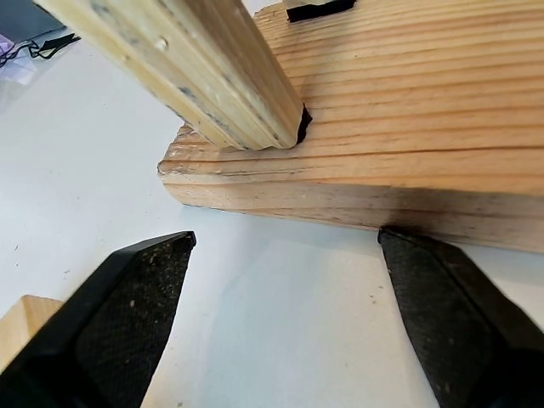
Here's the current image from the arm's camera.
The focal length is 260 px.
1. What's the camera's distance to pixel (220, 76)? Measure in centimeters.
7.0 centimeters
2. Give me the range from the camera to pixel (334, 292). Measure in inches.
3.7 inches
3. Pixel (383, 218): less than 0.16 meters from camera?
Yes
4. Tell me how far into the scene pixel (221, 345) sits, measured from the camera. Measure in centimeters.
9.8 centimeters
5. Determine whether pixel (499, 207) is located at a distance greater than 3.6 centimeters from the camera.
Yes
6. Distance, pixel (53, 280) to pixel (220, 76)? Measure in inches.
6.0 inches
